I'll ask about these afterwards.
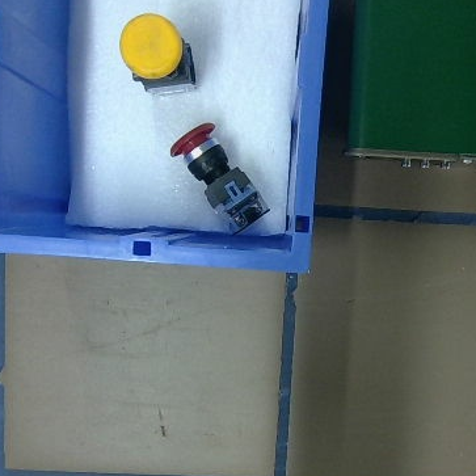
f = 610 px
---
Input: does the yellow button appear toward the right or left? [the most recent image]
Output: left
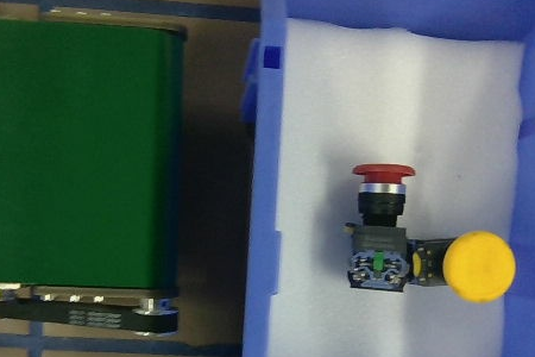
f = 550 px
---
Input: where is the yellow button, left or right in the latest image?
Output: right
